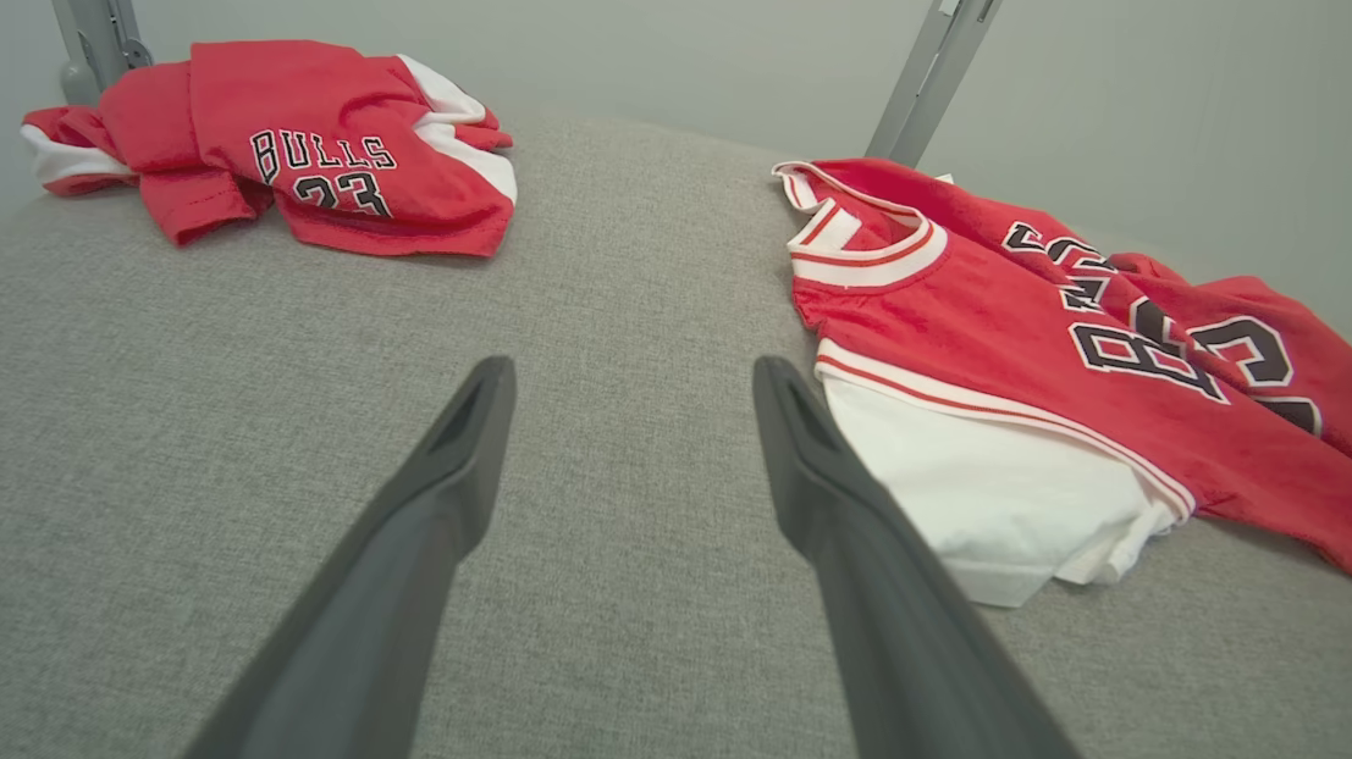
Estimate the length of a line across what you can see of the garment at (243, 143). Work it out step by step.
Physical span: about 23.4 cm
Edge pixels: (21, 132), (500, 156)
Span in the image = sqrt((500 - 21)^2 + (156 - 132)^2) = 480 px
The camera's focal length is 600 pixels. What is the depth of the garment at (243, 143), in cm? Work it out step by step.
Distance from the camera = focal length * physical span / span in the image = 600 * 23.4 / 480 = 29.2 cm
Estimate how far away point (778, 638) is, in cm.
18.2
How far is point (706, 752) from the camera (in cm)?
16.2
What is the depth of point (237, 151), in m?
0.258
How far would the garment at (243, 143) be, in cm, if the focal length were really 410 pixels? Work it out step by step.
Distance from the camera = focal length * physical span / span in the image = 410 * 23.4 / 480 = 20.0 cm
